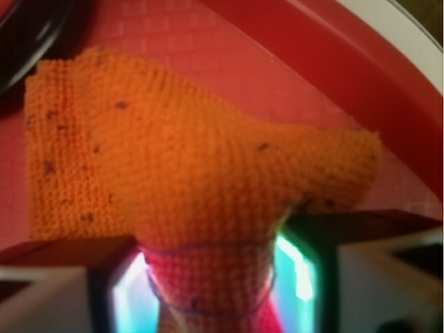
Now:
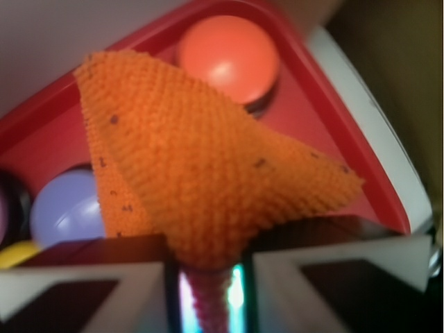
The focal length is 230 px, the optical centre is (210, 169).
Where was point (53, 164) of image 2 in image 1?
out of view
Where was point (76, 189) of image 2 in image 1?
out of view
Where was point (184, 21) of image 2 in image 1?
out of view
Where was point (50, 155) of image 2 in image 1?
out of view
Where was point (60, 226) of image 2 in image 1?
out of view
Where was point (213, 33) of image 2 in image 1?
out of view
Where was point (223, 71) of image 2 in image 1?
out of view
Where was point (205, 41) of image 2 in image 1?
out of view
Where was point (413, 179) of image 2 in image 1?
out of view
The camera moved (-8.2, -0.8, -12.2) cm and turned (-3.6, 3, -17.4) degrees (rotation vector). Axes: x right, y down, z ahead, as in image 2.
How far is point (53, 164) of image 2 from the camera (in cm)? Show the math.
Same point in image 1: out of view, so can't triangulate
Depth by eye ≈ 19.8 cm
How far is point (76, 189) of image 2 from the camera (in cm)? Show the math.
Same point in image 1: out of view, so can't triangulate
Depth by eye ≈ 16.4 cm
